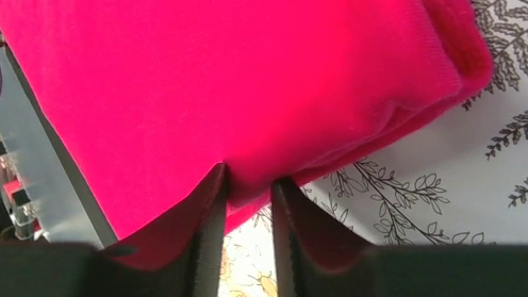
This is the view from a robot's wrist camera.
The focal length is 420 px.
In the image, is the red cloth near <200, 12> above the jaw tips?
Yes.
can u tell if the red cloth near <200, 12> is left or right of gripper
Left.
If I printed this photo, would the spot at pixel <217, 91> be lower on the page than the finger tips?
No.
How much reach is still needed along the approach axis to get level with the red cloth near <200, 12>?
1.2 inches.
